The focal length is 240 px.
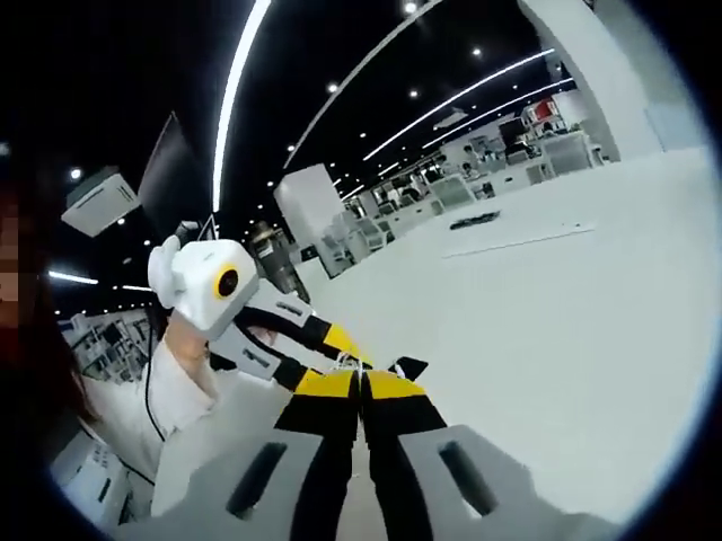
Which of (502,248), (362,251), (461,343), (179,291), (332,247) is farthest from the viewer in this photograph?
(332,247)

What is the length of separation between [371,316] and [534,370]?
29.0 cm

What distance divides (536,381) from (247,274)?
24.4 cm

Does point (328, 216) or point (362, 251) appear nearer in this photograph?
point (362, 251)

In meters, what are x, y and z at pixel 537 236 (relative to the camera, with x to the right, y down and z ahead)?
(0.378, -0.070, 0.401)

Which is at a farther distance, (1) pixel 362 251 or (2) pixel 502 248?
(1) pixel 362 251

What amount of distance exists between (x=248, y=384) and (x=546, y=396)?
0.380 metres

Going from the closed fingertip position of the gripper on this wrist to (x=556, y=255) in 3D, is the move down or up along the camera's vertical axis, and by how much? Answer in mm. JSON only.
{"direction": "up", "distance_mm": 78}

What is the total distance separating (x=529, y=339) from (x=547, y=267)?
0.169 meters

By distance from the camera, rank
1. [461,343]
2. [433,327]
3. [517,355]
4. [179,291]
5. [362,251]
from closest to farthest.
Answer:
1. [179,291]
2. [517,355]
3. [461,343]
4. [433,327]
5. [362,251]

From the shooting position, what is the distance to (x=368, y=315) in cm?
41.5

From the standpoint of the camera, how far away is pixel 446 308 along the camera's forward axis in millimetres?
319

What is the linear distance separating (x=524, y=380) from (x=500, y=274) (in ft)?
0.763

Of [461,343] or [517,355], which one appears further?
[461,343]

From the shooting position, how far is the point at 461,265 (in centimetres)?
45.4

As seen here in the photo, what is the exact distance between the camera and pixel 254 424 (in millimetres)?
213

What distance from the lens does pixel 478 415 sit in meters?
0.134

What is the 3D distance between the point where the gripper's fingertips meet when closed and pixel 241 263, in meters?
0.127

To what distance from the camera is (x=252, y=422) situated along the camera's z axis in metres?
0.218

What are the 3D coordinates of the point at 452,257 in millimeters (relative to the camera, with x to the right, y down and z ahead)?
(218, -27, 530)

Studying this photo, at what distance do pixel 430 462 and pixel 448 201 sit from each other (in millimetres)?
2565

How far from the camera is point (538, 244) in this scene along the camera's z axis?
1.216ft

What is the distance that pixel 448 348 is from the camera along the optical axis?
0.758 feet

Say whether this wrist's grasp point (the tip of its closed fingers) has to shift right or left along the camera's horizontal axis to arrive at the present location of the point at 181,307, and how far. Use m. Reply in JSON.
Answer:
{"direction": "left", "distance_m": 0.150}

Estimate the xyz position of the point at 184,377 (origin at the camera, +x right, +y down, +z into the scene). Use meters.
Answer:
(-0.199, 0.123, 0.195)

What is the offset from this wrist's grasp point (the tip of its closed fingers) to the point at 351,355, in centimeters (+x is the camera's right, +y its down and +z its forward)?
(-1.9, 2.5, 8.3)

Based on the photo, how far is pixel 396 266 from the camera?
67.7 centimetres
